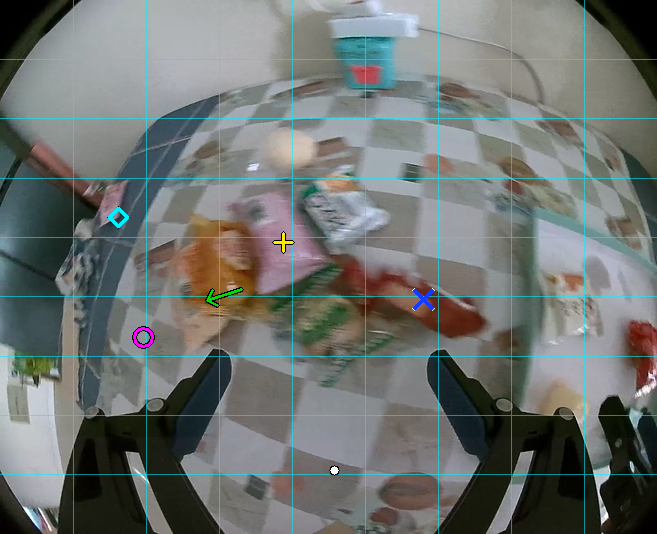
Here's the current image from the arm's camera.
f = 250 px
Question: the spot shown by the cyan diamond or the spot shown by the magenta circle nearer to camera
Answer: The spot shown by the magenta circle

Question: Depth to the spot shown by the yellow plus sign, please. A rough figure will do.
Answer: 19 cm

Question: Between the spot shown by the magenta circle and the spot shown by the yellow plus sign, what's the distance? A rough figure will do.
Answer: 22 cm

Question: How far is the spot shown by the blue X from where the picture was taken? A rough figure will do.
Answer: 15 cm

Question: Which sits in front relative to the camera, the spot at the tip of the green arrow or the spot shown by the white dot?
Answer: The spot shown by the white dot

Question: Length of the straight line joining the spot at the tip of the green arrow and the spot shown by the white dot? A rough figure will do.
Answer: 17 cm

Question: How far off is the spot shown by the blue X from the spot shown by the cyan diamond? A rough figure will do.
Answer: 50 cm

